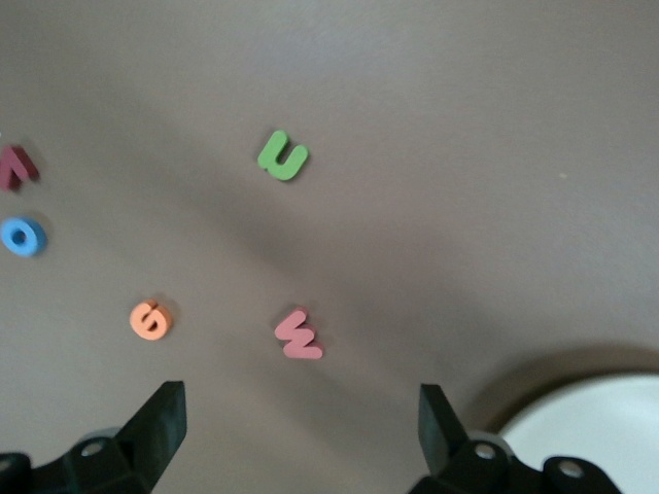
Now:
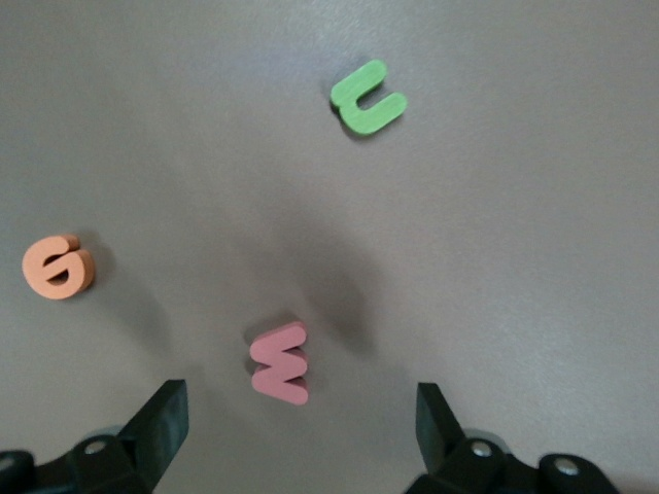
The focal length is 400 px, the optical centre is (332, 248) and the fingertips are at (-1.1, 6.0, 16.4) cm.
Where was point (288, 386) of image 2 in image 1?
[307, 348]
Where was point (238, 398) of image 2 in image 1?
[280, 365]
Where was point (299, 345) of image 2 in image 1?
[303, 322]
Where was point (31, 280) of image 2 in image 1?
[138, 332]
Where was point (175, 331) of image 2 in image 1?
[229, 336]
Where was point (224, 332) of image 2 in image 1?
[258, 327]
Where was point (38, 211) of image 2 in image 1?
[127, 292]
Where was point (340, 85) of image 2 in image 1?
[262, 154]
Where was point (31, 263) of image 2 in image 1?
[135, 322]
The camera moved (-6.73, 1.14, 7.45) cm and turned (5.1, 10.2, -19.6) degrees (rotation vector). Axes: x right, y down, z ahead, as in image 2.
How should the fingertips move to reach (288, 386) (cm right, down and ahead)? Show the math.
Same point in image 1: (307, 348)
Lens distortion: small
Corrected for the turn = (307, 348) rotated by (-5.1, -10.2, 19.6) degrees = (193, 363)
Shift in x = 193 - 288 = -95 px
Pixels from centre = 193 - 332 = -139 px
Depth = (focal length * move right - pixels from centre * move ahead) / shift = (400 * (-6.73) - (-139) * 7.45) / (-95) = (-2692 - (-1035.55)) / (-95) = -1656.45 / (-95) = 17.4 cm
Right of the camera = (x - centre x) * depth / focal length = (288 - 332) * 17.4 / 400 = -1.9 cm
Down from the camera = (y - centre y) * depth / focal length = (386 - 248) * 17.4 / 400 = 6.0 cm
From the fingertips = (right, down, depth) - fingertips = (-1.9, 6.0, 17.4) - (-1.1, 6.0, 16.4) = (-0.8, 0.0, 1.0) cm
Would the fingertips close on that exact spot? maybe
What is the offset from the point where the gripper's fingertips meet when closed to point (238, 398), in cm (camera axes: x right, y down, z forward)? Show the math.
Same point in image 1: (280, 365)
Lens distortion: small
Corrected for the turn = (280, 365) rotated by (-5.1, -10.2, 19.6) degrees = (157, 372)
Shift in x = 157 - 238 = -81 px
Pixels from centre = 157 - 332 = -175 px
Depth = (focal length * move right - pixels from centre * move ahead) / shift = (400 * (-6.73) - (-175) * 7.45) / (-81) = (-2692 - (-1303.75)) / (-81) = -1388.25 / (-81) = 17.1 cm
Right of the camera = (x - centre x) * depth / focal length = (238 - 332) * 17.1 / 400 = -4.0 cm
Down from the camera = (y - centre y) * depth / focal length = (398 - 248) * 17.1 / 400 = 6.4 cm
From the fingertips = (right, down, depth) - fingertips = (-4.0, 6.4, 17.1) - (-1.1, 6.0, 16.4) = (-2.9, 0.4, 0.7) cm
Would the fingertips close on that exact spot? maybe
